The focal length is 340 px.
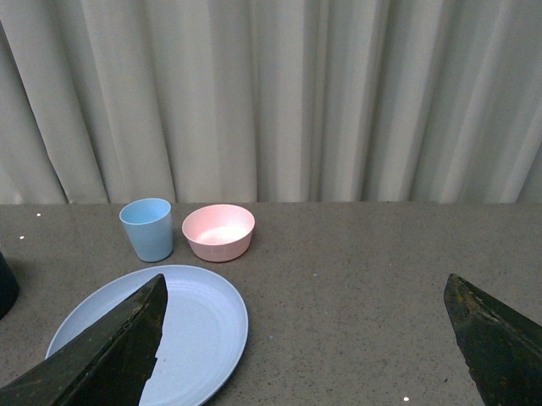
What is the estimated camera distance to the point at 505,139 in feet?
2.142

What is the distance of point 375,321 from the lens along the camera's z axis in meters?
0.429

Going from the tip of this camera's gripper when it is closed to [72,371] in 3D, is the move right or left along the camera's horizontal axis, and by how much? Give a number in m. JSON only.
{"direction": "left", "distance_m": 0.045}

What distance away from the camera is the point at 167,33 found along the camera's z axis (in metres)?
0.549

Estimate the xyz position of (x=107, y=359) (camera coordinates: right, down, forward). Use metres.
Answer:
(-0.034, 0.031, 0.069)

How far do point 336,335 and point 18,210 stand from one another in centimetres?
67.8

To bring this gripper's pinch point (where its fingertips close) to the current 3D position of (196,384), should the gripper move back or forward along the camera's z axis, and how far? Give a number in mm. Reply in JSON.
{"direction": "forward", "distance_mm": 252}

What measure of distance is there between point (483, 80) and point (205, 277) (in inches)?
22.25

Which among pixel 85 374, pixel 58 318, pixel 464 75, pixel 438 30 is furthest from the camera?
pixel 464 75

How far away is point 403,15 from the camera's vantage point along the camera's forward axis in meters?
0.553

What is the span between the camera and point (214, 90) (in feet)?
1.891

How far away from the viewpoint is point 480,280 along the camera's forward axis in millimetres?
497

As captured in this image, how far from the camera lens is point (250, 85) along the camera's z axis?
1.974 ft

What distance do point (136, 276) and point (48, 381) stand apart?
0.439 meters

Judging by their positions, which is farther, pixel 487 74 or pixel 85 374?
pixel 487 74

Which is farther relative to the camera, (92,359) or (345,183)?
(345,183)

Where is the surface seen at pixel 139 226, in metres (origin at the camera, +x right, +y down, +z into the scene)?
(-0.191, 0.028, 0.487)

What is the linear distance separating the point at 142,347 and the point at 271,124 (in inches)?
23.37

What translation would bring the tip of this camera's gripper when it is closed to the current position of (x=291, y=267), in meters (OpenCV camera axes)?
(0.023, 0.072, 0.422)

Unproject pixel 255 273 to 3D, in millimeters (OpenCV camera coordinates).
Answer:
(-24, 101, 511)

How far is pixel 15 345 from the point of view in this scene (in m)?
0.407

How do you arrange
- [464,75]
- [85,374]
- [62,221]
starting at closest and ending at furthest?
[85,374], [464,75], [62,221]

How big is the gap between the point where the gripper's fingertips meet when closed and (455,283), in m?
0.045

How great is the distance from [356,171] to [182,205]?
1.205 ft

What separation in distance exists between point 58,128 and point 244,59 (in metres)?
0.355

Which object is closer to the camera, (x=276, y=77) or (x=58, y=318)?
(x=58, y=318)

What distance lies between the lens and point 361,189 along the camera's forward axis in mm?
727
